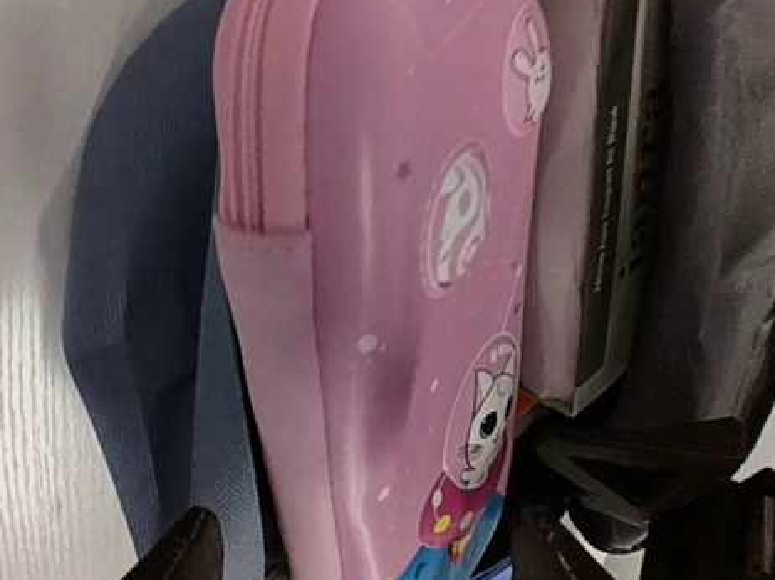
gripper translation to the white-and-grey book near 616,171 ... right 7.3 centimeters, up 3.6 centimeters and forward 9.5 centimeters
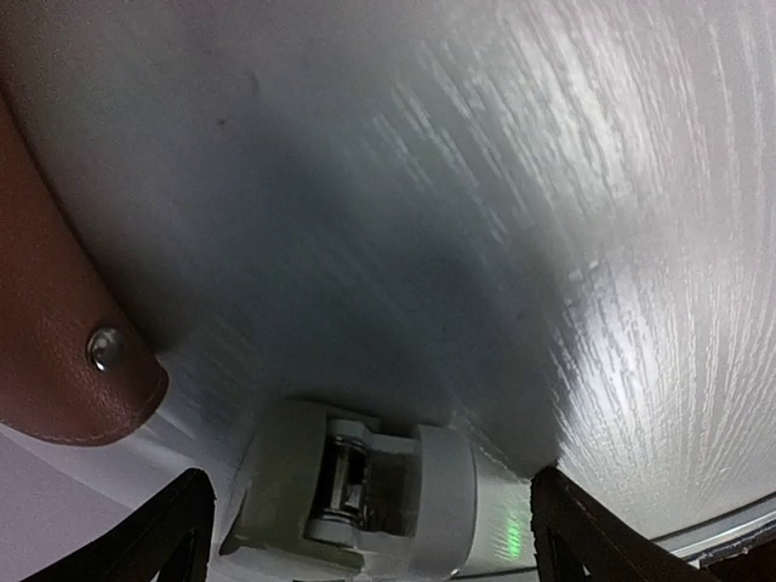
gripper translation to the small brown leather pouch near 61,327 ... left 4.5 centimeters, up 6.1 centimeters and back 2.3 centimeters
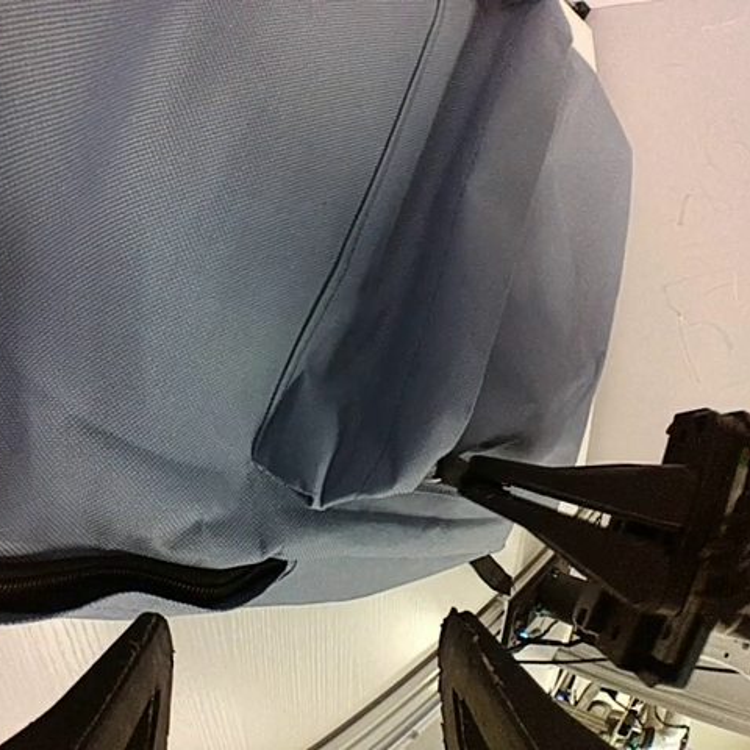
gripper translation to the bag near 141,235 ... left 4.3 centimeters, up 6.3 centimeters and forward 6.2 centimeters
